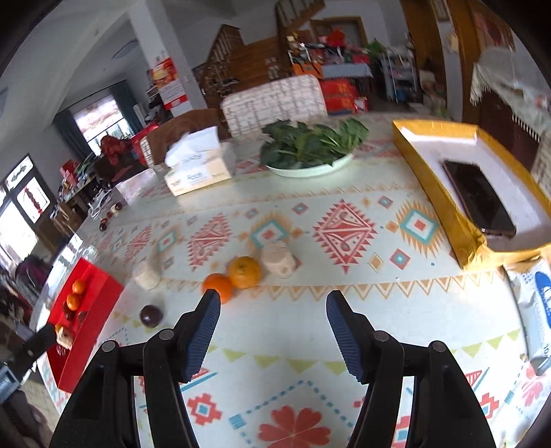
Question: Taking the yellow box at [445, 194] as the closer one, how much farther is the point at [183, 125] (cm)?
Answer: Depth difference is 64.5 centimetres.

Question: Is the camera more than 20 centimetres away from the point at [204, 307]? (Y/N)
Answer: N

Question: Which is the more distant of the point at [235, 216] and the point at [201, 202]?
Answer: The point at [201, 202] is deeper.

